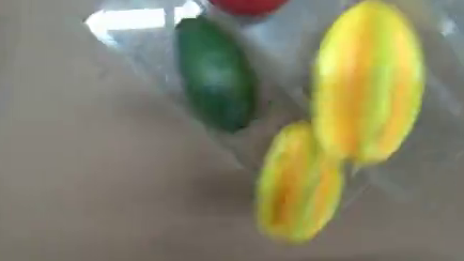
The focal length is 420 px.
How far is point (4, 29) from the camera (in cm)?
37.9
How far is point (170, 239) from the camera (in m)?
0.435
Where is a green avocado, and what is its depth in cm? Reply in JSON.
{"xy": [218, 76], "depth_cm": 31.1}
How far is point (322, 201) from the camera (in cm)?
33.6
